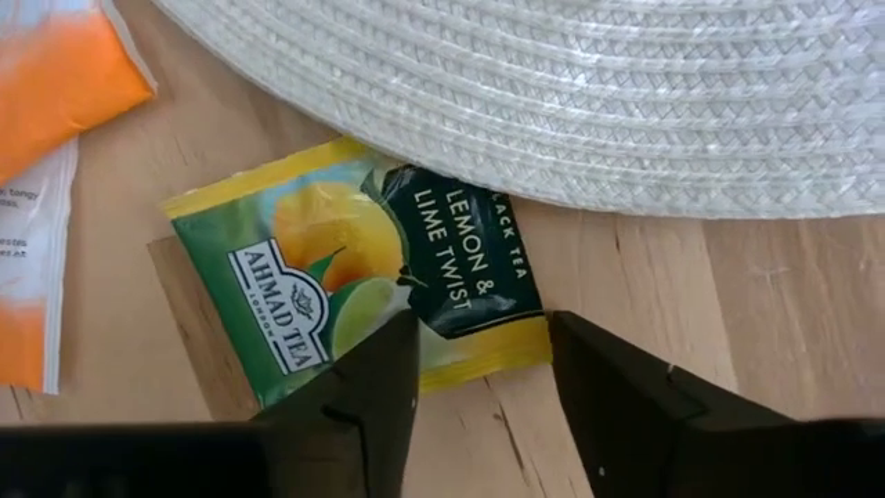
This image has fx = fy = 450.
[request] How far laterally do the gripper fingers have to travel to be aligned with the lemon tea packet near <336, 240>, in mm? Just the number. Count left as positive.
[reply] 33
